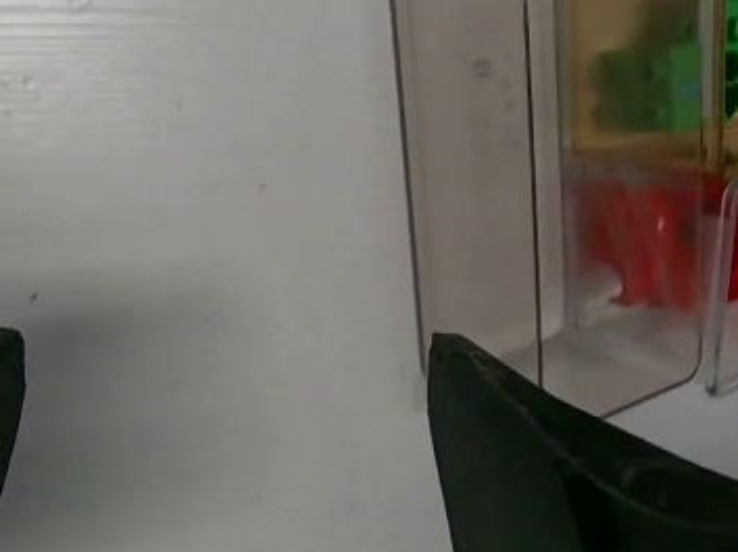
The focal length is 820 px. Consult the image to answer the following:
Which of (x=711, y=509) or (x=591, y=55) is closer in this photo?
(x=711, y=509)

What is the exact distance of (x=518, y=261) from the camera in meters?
0.33

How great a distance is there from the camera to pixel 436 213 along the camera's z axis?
0.994 feet

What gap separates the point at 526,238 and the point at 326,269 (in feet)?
0.30

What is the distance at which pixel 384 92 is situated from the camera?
0.28 metres

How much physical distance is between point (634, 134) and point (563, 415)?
0.754 feet

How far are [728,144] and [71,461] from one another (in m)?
0.25

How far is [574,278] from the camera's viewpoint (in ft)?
1.14

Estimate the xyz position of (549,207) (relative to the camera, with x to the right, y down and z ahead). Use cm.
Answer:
(7.0, -2.8, 33.7)

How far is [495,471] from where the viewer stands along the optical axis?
0.11 m

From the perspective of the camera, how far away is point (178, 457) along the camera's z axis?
260mm

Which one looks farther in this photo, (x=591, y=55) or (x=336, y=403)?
(x=591, y=55)

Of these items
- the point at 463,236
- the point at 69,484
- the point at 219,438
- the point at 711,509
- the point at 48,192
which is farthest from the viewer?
the point at 463,236

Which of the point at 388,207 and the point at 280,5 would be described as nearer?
the point at 280,5

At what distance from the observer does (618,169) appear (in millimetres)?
324

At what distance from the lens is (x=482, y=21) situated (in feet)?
0.98

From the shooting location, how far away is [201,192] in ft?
0.81

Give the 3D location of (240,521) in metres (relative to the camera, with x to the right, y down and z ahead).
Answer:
(-0.044, 0.084, 0.279)

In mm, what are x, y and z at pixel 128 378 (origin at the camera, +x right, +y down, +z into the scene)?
(-74, 31, 245)

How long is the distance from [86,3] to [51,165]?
4.6 cm

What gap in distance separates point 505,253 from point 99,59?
0.17 meters

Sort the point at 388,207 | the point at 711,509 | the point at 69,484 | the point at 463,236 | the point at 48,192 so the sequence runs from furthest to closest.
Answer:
1. the point at 463,236
2. the point at 388,207
3. the point at 69,484
4. the point at 48,192
5. the point at 711,509

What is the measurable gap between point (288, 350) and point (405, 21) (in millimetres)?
118
